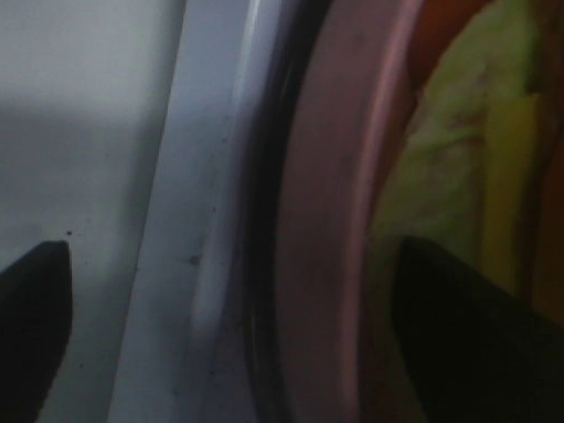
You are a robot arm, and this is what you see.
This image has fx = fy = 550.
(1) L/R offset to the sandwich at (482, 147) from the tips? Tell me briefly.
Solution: Roughly 5.4 centimetres to the right for the sandwich at (482, 147).
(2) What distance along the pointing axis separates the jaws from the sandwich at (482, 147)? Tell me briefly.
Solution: Close to 0.8 centimetres.
